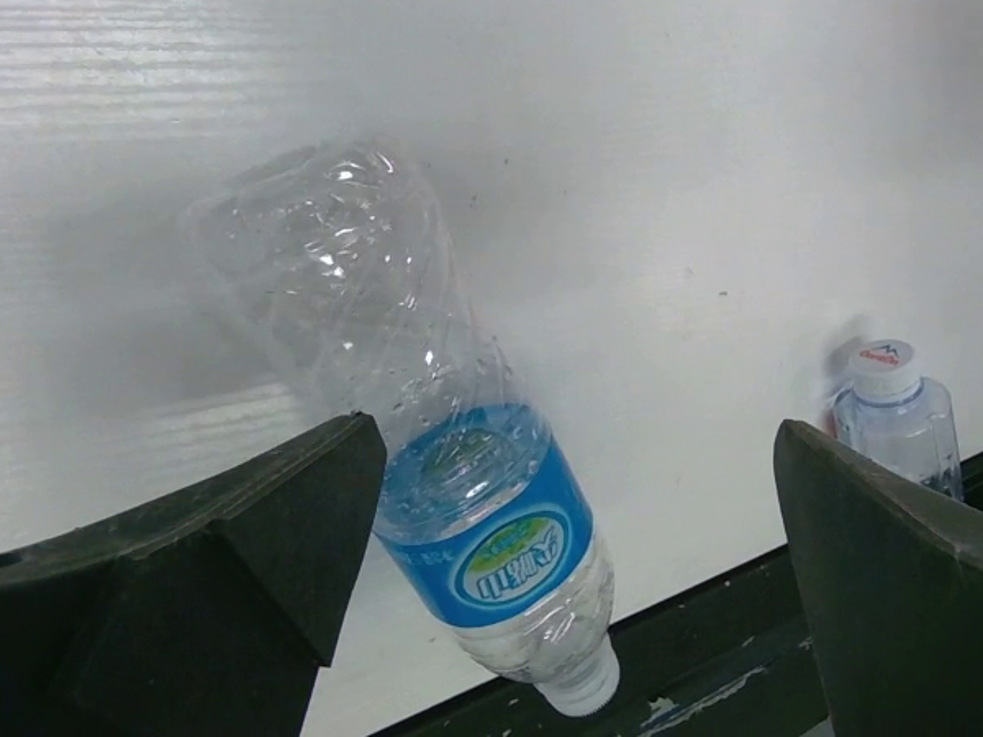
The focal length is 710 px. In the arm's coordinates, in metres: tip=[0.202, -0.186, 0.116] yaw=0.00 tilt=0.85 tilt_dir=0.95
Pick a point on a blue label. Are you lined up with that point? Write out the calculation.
Blue label: pixel (484, 572)
Where the gripper would land if lowered straight down: (406, 337)
Error right in the picture ≈ 0.002 m
Error up in the picture ≈ -0.060 m
Picture right, in the arm's axes = (cos(yaw), sin(yaw)) = (cos(0.00), sin(0.00)) = (1.000, 0.000)
Picture up, in the arm's axes = (-sin(yaw), cos(yaw)) = (0.000, 1.000)
Move = error right × picture right + error up × picture up = 0.002 × (1.000, 0.000) + (-0.060) × (0.000, 1.000) = (0.002, -0.060) m
New position = tip + move = (0.202, -0.186) + (0.002, -0.060) = (0.204, -0.246) m
Length of the move = √(0.002² + (-0.060)²) = 0.060 m
Lined up (within 0.02 m)? 0.060 ≥ 0.02, so no
